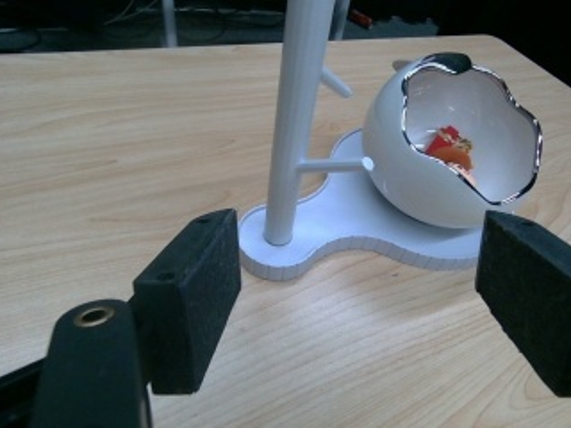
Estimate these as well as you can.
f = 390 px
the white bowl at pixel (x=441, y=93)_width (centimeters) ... 12.3
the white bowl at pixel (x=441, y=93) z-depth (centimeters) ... 33.3
